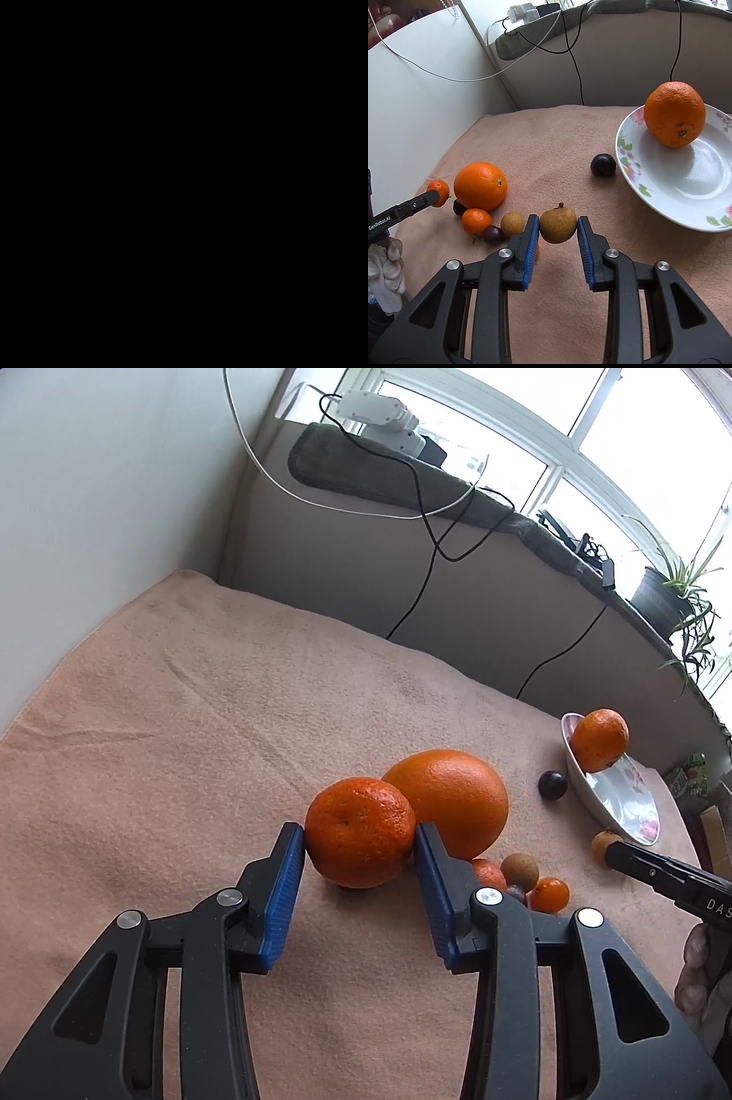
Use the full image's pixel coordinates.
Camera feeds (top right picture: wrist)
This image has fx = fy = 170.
1. Estimate the distance from the camera to the surface at 537,168. Answer in meters.
Looks like 0.232 metres.
2. Estimate the distance from the camera to the plum at 603,165. Answer in meters.
Looks like 0.172 metres.
3. Estimate the distance from the camera to the plate at 695,202. Answer in meters.
Looks like 0.115 metres.
